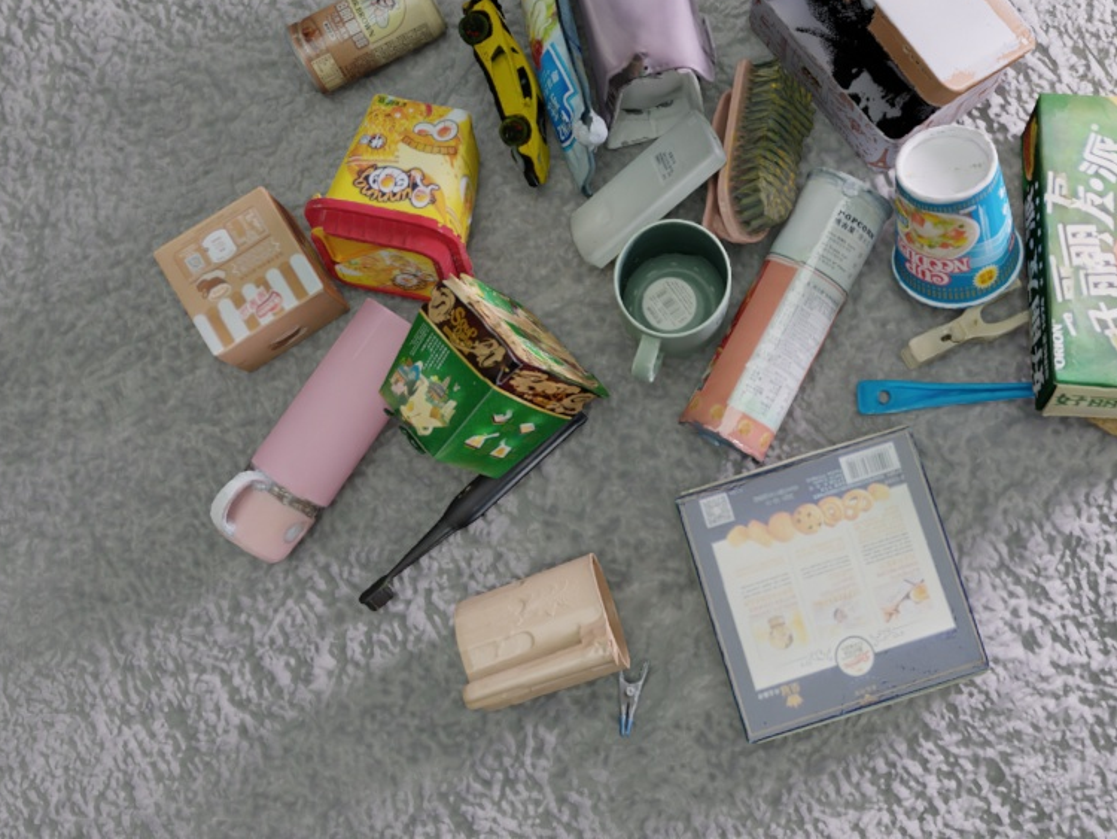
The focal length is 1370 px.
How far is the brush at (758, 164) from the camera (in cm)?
102.2
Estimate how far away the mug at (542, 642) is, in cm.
94.0
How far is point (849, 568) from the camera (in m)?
0.957
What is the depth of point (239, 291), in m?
0.978
